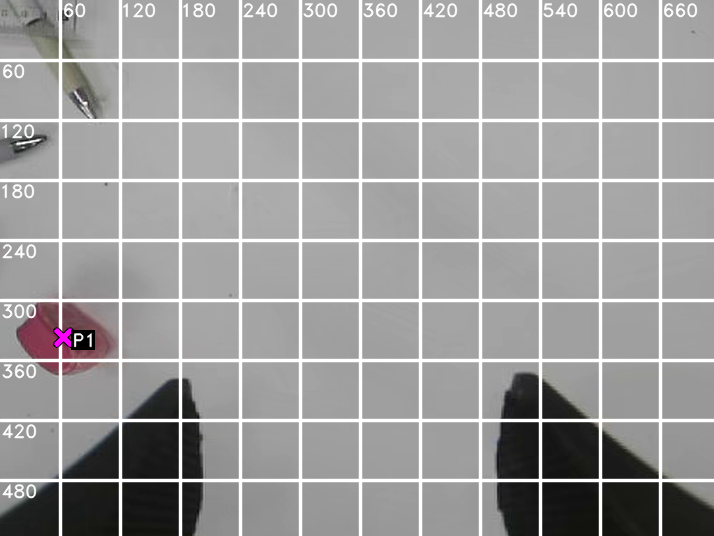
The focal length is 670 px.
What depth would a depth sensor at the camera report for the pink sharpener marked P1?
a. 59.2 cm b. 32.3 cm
b.
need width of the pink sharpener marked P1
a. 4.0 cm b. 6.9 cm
a.
